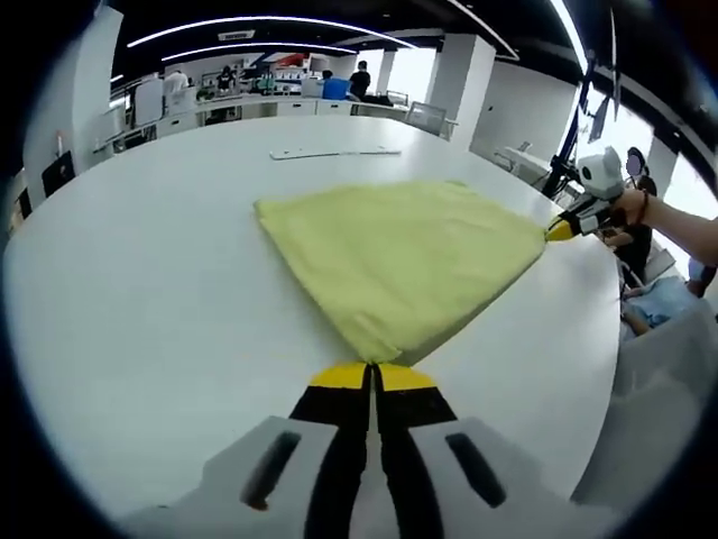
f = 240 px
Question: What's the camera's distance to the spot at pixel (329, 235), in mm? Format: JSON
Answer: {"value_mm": 209}

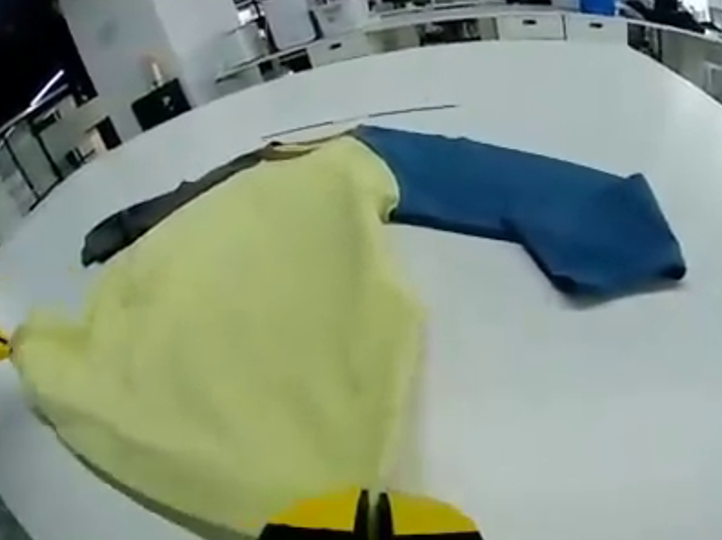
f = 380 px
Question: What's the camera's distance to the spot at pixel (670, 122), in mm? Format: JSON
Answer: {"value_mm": 324}

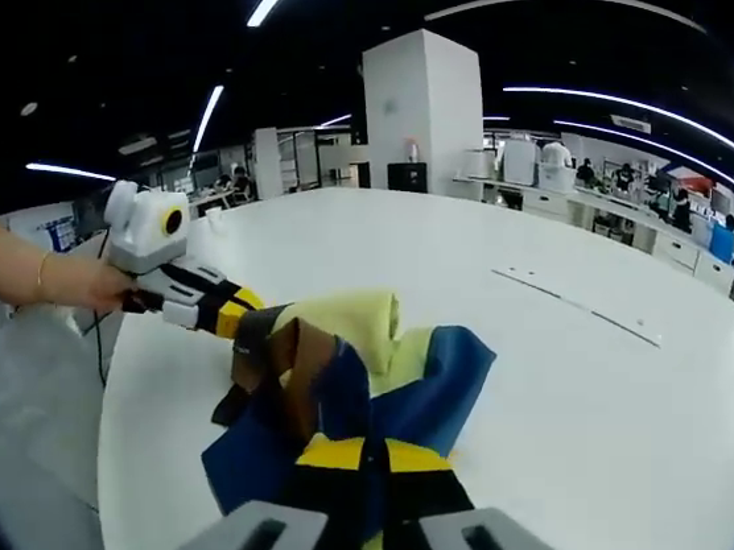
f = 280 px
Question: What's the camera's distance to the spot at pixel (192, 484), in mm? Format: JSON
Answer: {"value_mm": 122}

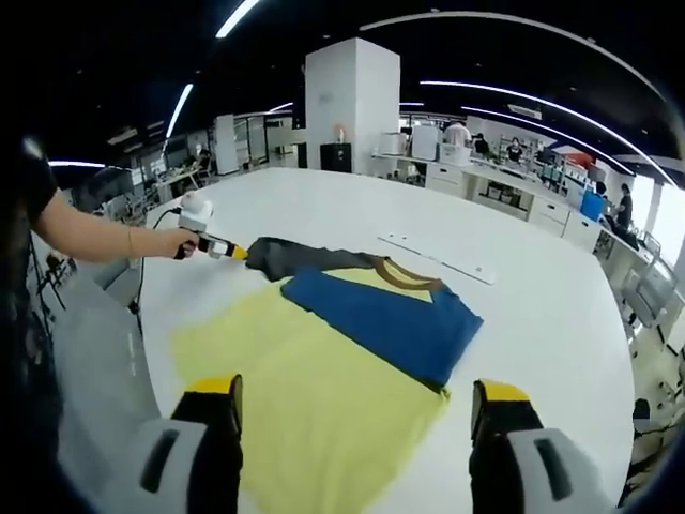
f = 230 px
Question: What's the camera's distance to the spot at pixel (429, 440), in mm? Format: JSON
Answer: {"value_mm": 183}

